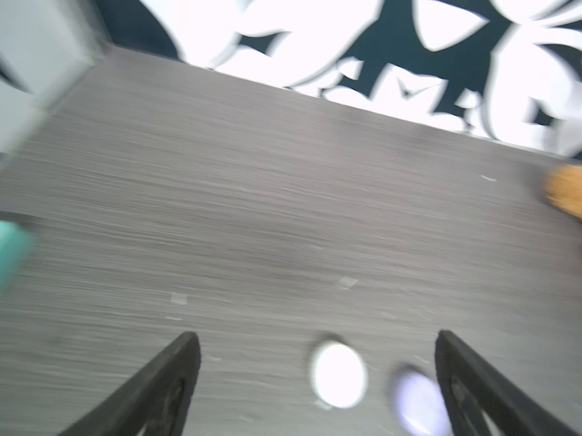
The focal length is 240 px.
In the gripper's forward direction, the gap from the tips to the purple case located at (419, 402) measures 0.08 m.
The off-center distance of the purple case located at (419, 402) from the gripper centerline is 0.11 m to the right.
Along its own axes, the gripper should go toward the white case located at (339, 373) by 0.03 m to the right and 0.15 m down.
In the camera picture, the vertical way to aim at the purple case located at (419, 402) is down.
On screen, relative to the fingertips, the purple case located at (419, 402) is lower.
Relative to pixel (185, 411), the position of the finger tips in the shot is higher.
